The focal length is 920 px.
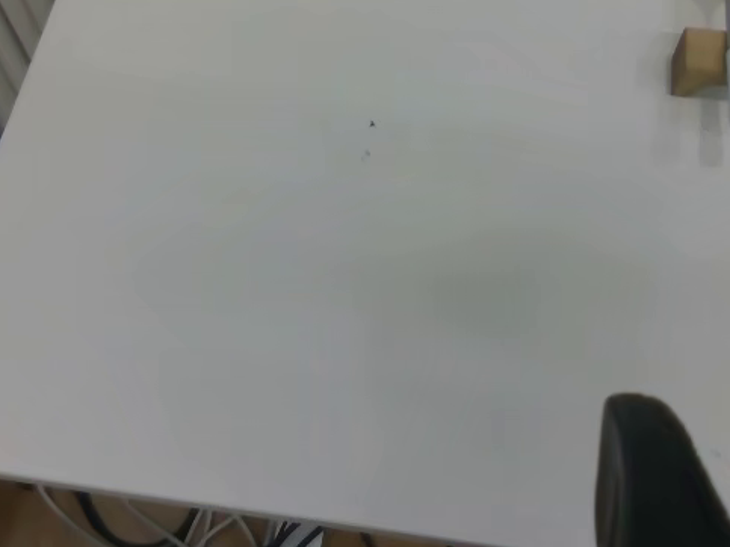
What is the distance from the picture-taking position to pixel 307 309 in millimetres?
509

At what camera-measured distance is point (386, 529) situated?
45.7cm

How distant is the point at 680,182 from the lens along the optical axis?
528 mm

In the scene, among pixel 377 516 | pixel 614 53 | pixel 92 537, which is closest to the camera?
pixel 377 516

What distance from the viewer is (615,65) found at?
22.24 inches

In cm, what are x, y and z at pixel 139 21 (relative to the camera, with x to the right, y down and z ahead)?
(-14.4, -16.2, 59.9)

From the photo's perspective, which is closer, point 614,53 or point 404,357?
point 404,357

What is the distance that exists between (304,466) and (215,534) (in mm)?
928

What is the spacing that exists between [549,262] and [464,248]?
4.8 cm

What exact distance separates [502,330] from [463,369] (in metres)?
0.031

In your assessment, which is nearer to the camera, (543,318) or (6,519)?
(543,318)

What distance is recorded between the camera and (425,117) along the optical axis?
55.7 centimetres

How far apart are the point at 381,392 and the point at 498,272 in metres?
0.094

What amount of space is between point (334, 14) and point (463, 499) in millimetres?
316

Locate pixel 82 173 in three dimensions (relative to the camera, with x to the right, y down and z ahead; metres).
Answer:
(-0.166, -0.059, 0.554)

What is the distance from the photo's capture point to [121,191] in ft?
1.794

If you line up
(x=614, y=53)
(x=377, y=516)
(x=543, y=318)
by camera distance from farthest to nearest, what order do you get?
1. (x=614, y=53)
2. (x=543, y=318)
3. (x=377, y=516)

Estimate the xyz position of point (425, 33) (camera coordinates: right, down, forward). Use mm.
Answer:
(38, -152, 583)

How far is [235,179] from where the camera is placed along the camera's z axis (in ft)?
1.791

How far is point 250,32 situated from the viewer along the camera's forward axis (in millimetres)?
591

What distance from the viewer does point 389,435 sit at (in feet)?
1.562

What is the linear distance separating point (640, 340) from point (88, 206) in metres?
0.320

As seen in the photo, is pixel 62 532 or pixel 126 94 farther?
pixel 62 532
